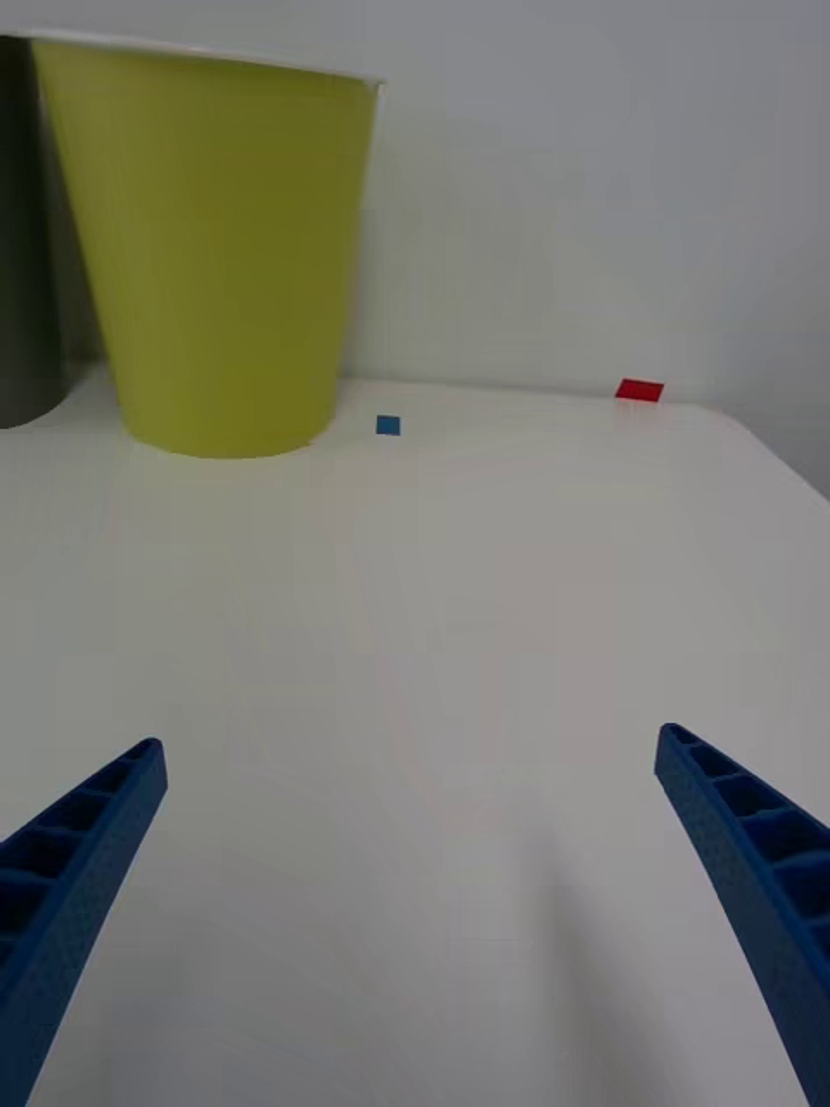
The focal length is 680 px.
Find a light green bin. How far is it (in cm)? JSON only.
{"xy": [217, 260], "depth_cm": 38.7}
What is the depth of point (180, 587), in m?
0.341
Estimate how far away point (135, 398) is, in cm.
45.5
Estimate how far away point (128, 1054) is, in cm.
17.5
